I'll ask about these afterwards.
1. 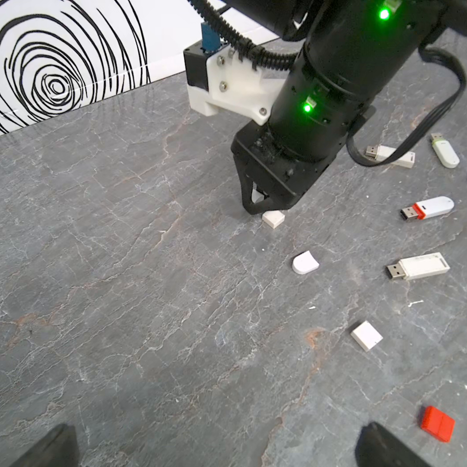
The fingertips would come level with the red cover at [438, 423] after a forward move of 8.0cm.
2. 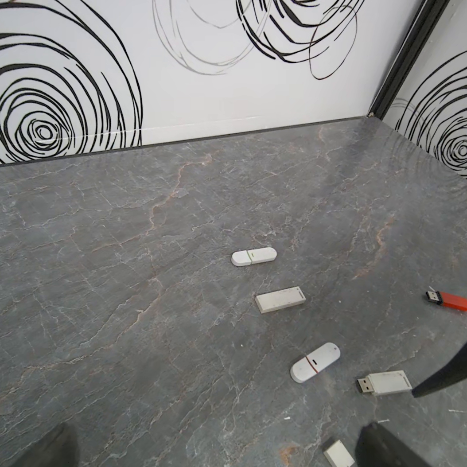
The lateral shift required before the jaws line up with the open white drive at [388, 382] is 16.9cm right.
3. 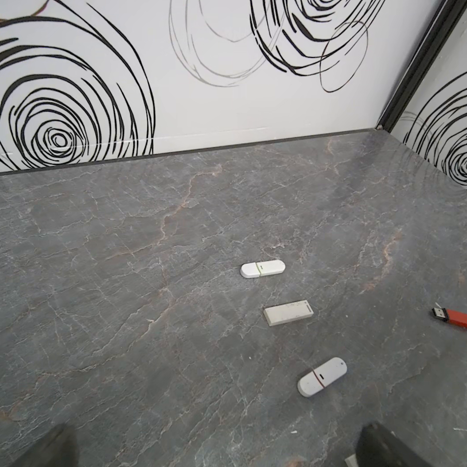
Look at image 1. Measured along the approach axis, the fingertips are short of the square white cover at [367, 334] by 13.3cm.
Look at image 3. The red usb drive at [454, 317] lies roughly 41.2cm from the fingertips.
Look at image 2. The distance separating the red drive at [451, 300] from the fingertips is 40.6cm.
